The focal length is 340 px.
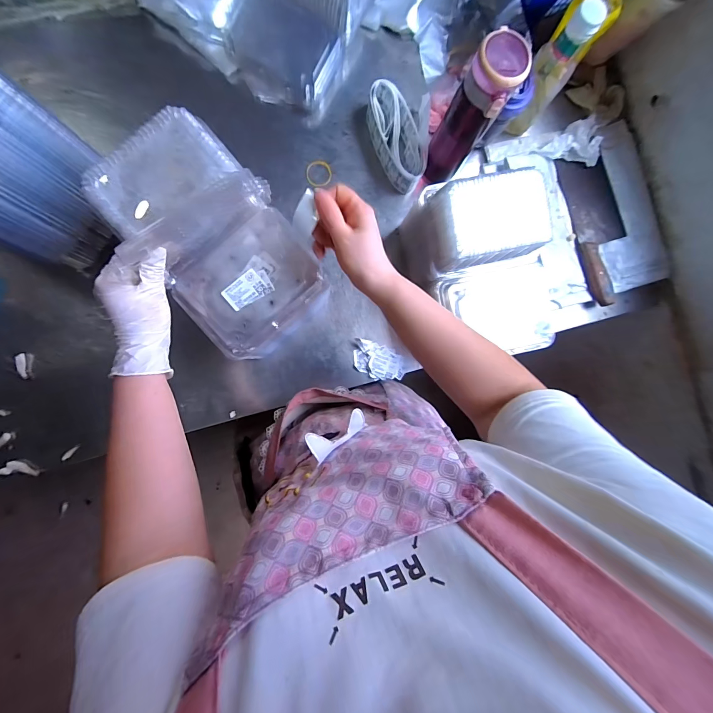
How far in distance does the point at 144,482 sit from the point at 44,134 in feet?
1.40

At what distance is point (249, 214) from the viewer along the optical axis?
416mm

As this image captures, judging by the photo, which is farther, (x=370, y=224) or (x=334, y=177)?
(x=334, y=177)

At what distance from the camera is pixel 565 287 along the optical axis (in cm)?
60.2

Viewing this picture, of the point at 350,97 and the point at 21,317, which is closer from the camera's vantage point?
the point at 21,317

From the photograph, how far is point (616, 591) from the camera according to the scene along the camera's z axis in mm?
172

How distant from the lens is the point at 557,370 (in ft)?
3.09

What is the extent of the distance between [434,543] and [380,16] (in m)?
0.81

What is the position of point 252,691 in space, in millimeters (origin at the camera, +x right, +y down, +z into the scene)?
(-55, 176, 176)

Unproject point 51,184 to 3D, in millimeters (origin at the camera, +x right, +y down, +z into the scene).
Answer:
(-387, -219, 426)

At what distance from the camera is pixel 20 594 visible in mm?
1155

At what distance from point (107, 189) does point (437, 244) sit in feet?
1.33

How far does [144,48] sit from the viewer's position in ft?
1.89

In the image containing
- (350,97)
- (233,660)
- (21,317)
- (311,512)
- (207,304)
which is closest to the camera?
(233,660)

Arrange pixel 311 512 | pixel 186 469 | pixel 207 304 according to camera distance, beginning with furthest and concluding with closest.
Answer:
pixel 207 304, pixel 186 469, pixel 311 512

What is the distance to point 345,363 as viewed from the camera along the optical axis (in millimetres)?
592

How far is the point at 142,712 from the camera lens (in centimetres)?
19.1

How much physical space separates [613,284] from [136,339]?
787 mm

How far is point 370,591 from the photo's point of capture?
20.7 cm

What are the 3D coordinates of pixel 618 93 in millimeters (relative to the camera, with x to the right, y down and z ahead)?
(499, -499, 638)

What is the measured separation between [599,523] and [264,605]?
8.48 inches

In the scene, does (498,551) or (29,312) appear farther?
(29,312)

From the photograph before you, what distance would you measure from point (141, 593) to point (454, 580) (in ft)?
0.76
